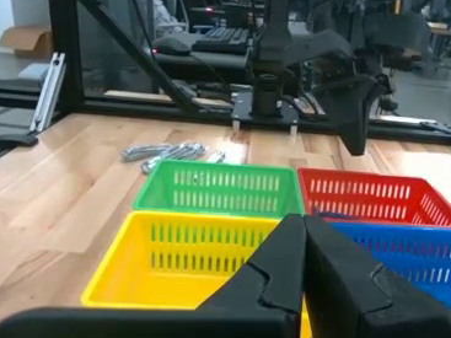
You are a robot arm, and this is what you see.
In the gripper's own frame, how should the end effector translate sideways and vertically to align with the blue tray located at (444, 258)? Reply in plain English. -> The in-plane displacement from the gripper axis to the blue tray located at (444, 258) amounts to 5.7 inches right and 6.0 inches down.
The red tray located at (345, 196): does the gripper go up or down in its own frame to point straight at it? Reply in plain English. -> To aim directly at the red tray located at (345, 196), the end effector must shift, in its own frame, down.
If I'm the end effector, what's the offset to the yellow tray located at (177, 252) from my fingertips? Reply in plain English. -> The yellow tray located at (177, 252) is 3.6 inches left, 5.4 inches down and 7.7 inches forward.
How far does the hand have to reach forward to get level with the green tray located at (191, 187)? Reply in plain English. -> It's 12.3 inches.
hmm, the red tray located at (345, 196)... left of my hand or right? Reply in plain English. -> Hmm, right.
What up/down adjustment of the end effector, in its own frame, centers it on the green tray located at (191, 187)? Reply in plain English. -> For the arm to point straight at the green tray located at (191, 187), its up/down shift in the tool frame is 5.0 inches down.
